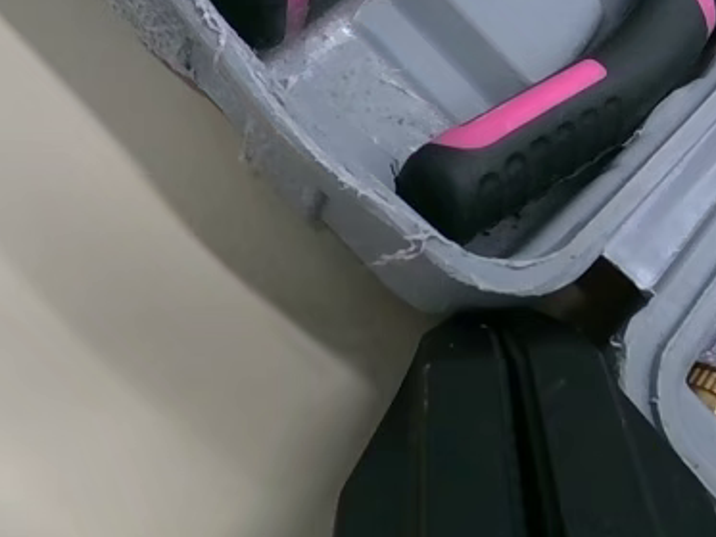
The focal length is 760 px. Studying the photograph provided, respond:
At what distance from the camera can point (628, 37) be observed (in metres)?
0.096

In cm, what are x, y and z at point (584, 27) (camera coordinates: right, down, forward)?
(3.3, -3.5, 10.7)

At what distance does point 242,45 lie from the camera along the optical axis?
3.14 inches

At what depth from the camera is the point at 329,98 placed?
0.096 meters

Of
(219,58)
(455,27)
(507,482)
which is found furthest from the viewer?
(455,27)

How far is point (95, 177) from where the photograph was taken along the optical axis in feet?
0.292

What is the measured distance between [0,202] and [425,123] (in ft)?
0.167

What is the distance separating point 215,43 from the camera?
0.080 meters

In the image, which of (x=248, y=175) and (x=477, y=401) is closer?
(x=477, y=401)

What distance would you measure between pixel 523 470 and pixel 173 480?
3.8 cm

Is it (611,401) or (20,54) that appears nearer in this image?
(611,401)

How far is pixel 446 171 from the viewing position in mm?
82

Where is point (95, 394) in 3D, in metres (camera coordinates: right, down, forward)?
(-0.028, 0.013, 0.082)

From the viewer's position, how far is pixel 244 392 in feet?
0.282

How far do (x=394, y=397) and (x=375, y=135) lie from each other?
0.034 metres

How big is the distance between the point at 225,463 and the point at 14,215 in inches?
1.41

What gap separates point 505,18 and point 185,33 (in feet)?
0.149

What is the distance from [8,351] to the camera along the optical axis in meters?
0.081

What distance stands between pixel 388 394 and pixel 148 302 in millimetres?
29

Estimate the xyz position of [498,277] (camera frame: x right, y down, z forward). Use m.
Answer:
(0.015, 0.001, 0.078)

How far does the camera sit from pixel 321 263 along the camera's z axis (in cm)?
9.2

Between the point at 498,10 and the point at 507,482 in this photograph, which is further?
the point at 498,10

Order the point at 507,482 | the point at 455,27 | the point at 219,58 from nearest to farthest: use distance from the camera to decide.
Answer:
the point at 507,482
the point at 219,58
the point at 455,27
